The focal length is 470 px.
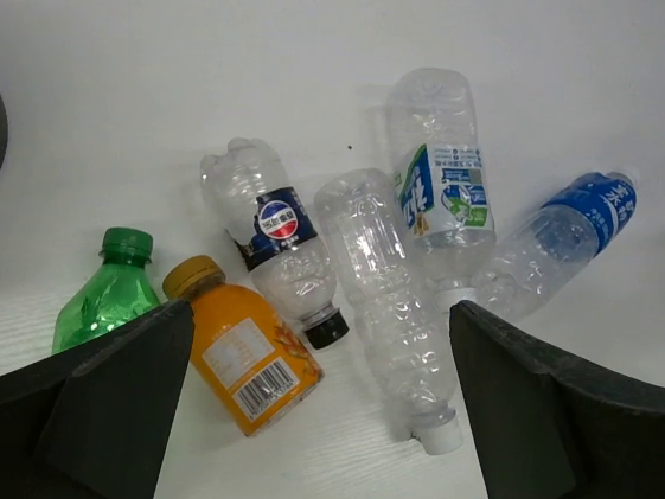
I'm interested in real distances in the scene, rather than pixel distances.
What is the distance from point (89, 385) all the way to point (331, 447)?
0.285 metres

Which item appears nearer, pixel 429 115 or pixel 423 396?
pixel 423 396

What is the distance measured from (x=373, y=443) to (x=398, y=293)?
0.393 feet

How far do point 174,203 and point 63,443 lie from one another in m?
0.287

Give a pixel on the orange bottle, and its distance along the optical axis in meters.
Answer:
(242,360), 0.274 meters

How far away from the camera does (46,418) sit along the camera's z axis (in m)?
0.077

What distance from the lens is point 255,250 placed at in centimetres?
31.3

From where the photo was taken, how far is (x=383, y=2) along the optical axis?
0.454 metres

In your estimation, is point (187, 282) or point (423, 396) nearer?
point (187, 282)

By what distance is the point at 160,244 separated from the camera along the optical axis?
341 mm

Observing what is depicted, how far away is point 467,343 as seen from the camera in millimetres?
132

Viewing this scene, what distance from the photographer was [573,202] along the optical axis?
0.401 meters

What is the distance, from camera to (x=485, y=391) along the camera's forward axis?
0.117 metres

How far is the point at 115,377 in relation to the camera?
0.100 metres

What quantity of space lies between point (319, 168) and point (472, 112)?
5.27 inches

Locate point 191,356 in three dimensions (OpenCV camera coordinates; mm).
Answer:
(-88, 66, 288)

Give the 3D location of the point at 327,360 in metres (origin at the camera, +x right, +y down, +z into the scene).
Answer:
(-0.004, 0.086, 0.357)
